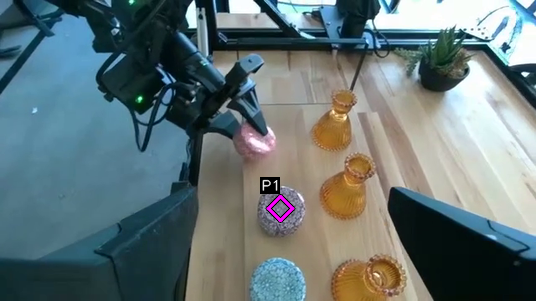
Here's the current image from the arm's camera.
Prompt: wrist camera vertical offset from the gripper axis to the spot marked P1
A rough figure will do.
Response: 0.14 m down

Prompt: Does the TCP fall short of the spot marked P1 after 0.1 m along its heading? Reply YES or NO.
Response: YES

